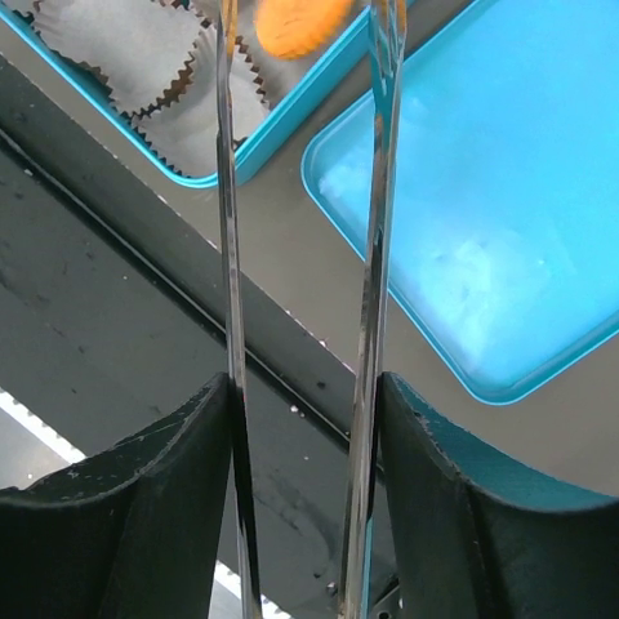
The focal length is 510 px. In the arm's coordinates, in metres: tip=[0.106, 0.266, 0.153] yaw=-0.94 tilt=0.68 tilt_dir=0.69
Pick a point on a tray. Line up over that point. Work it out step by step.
Tray: at (565, 194)
Spot straight below the gripper: (322, 300)
Error right in the image ≈ 0.129 m
Error up in the image ≈ 0.062 m
Image right, in the arm's axes = (cos(yaw), sin(yaw)) = (cos(-0.94), sin(-0.94)) = (0.590, -0.808)
Image up, in the arm's axes = (-sin(yaw), cos(yaw)) = (0.808, 0.590)
Move = error right × image right + error up × image up = 0.129 × (0.590, -0.808) + 0.062 × (0.808, 0.590) = (0.126, -0.068) m
New position = tip + move = (0.106, 0.266) + (0.126, -0.068) = (0.232, 0.198) m
Distance to move = √(0.126² + (-0.068)²) = 0.143 m
Already lined up (within 0.02 m)? 0.143 ≥ 0.02, so no
